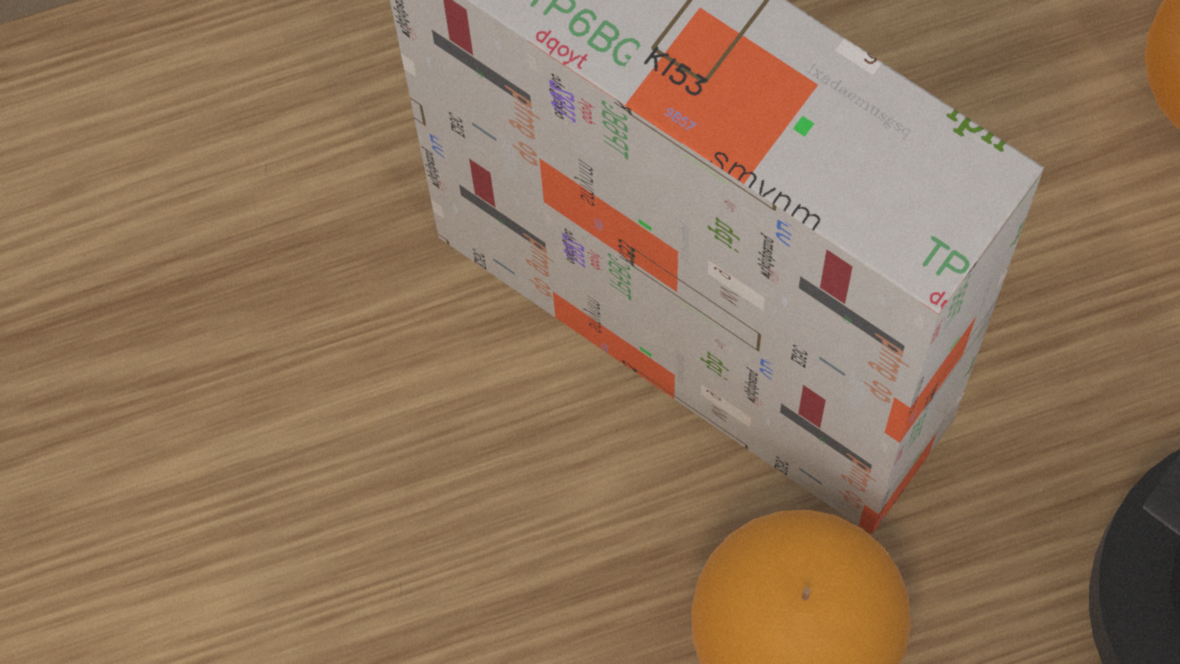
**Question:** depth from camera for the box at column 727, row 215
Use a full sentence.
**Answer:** The range from the camera to the box at column 727, row 215 is 92.9 centimetres.

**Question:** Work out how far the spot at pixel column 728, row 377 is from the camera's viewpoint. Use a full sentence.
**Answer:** The spot at pixel column 728, row 377 sits 108.6 centimetres from the camera.

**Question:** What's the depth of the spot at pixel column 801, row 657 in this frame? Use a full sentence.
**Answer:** The camera sees the spot at pixel column 801, row 657 at a depth of 106.2 centimetres.

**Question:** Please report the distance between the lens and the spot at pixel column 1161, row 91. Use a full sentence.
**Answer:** In this image, the depth of the spot at pixel column 1161, row 91 is roughly 115.6 centimetres.

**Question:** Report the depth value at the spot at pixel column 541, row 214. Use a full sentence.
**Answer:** The distance from the camera to the spot at pixel column 541, row 214 is 106.2 centimetres.

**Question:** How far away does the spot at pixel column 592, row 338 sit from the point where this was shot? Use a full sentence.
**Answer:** The scene depth at the spot at pixel column 592, row 338 is 116.3 centimetres.

